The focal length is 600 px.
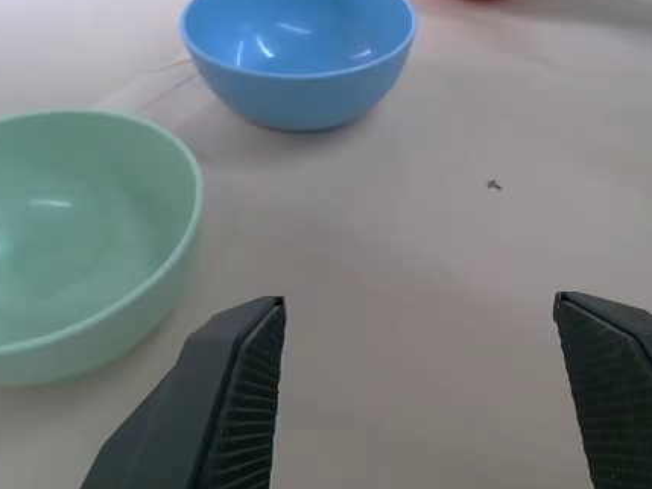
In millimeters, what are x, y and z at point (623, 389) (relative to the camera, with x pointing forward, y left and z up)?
(75, -39, -19)

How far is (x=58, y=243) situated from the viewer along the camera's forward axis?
282mm

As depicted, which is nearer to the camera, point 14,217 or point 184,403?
point 184,403

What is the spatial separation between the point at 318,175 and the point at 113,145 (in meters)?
0.104

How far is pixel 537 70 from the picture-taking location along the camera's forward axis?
402 millimetres

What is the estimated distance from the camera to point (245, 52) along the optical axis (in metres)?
0.388

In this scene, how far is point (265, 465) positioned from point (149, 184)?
217mm

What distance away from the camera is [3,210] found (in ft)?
0.938

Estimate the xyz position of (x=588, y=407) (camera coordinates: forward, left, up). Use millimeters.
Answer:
(89, -40, -25)

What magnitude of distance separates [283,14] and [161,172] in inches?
6.92

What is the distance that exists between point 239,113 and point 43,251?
0.412 feet

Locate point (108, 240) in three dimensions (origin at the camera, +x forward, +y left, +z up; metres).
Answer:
(0.279, 0.098, 0.002)

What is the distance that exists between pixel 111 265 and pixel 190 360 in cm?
21.4

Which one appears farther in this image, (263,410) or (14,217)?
(14,217)

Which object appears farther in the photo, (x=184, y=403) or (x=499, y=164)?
(x=499, y=164)

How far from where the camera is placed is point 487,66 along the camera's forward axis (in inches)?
15.84

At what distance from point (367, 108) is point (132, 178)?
0.132 meters

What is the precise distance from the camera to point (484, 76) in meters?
0.394

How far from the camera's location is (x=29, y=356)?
0.599 feet

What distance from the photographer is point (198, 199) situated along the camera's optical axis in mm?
232

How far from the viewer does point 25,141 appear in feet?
0.925
